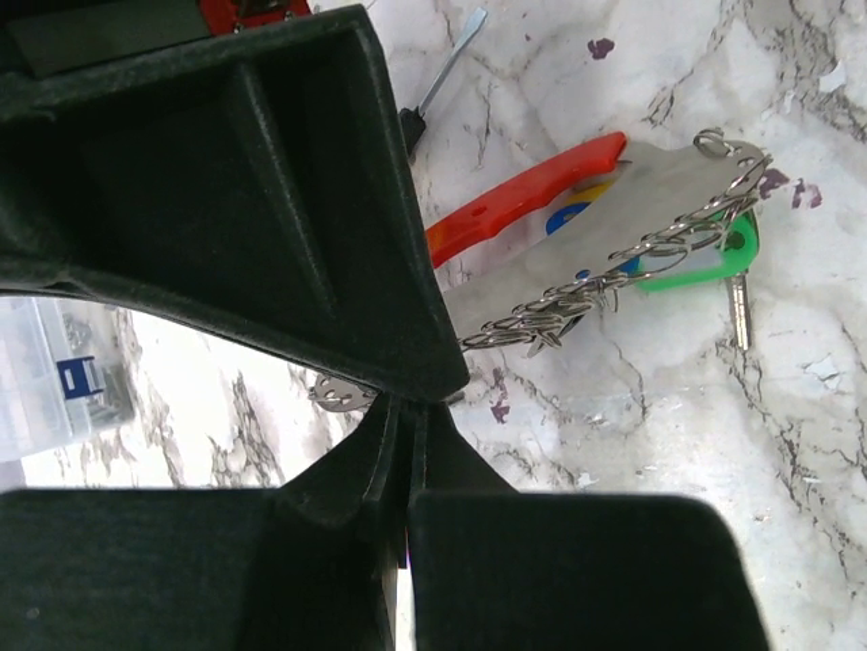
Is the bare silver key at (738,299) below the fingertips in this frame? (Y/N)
N

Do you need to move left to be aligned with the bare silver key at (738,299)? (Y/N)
N

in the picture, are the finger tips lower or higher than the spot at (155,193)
lower

